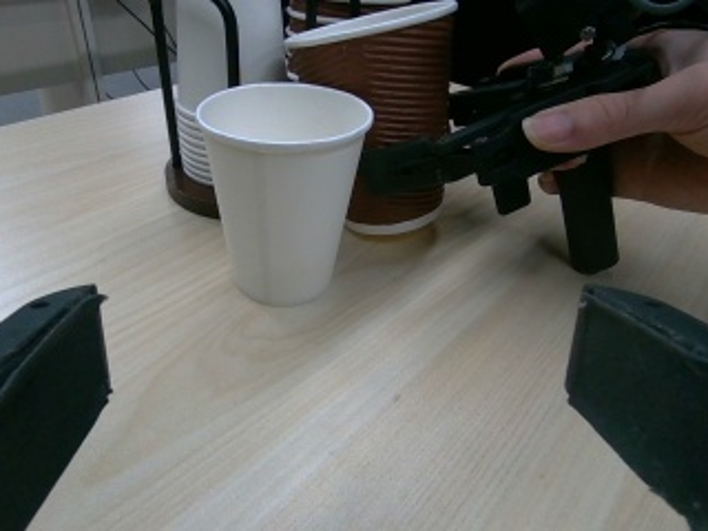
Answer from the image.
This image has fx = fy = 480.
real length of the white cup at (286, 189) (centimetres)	11
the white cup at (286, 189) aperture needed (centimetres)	6
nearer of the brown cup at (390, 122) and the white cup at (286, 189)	white cup
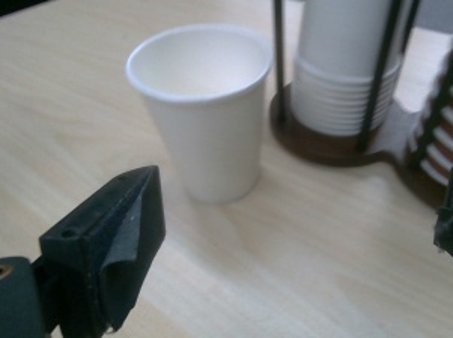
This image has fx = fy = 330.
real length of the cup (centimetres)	10
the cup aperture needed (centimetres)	6
